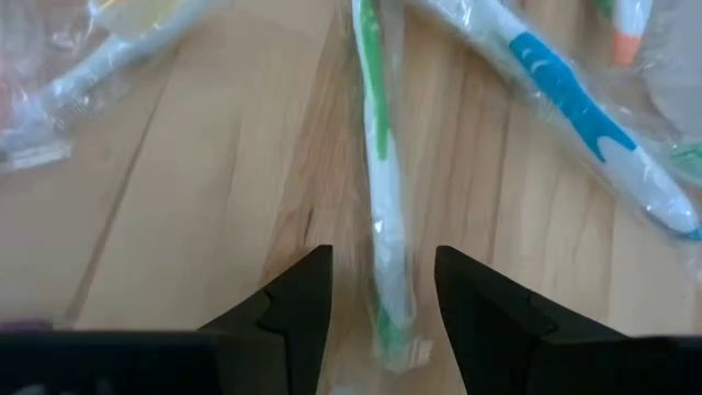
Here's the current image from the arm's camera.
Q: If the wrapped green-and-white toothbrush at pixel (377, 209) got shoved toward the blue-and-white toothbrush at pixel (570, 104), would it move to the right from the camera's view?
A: Yes
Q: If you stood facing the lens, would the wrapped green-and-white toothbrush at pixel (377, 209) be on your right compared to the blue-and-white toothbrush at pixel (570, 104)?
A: Yes
